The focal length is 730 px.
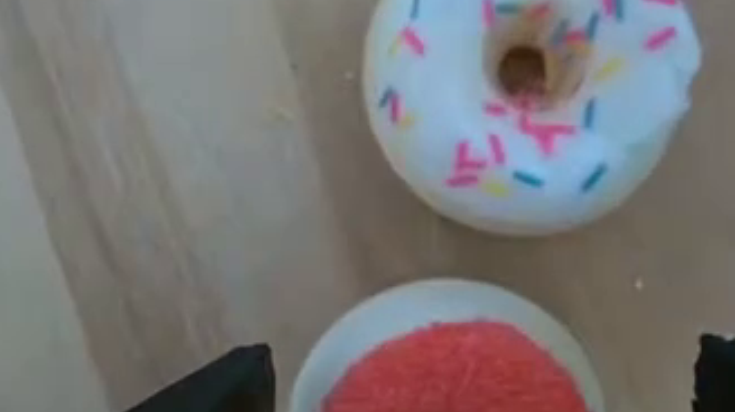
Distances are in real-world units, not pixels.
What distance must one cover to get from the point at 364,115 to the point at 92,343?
0.213 feet

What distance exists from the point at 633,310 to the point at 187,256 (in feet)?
0.272

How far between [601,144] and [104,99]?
85 millimetres

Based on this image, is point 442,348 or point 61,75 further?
point 61,75

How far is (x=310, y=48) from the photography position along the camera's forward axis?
12.9 centimetres

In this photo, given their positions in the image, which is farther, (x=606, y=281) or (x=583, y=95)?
(x=606, y=281)

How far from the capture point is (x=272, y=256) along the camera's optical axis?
0.133 metres

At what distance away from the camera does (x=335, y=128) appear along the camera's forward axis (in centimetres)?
13.0

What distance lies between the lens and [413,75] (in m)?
0.107

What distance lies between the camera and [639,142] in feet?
0.336

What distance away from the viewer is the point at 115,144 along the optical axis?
132mm

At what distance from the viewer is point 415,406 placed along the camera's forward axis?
0.106m

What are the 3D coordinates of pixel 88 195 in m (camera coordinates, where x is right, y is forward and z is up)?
(-0.049, 0.132, 0.002)

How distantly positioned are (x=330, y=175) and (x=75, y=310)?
2.08 inches

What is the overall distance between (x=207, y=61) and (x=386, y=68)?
1.44 inches

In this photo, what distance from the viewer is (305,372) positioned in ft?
0.400

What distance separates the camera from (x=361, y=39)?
0.424 ft

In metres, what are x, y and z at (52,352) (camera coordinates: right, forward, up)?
(-0.057, 0.135, -0.027)

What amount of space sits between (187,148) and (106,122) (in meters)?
0.015

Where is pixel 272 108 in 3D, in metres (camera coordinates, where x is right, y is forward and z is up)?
(-0.017, 0.130, 0.017)

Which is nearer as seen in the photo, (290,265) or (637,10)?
(637,10)
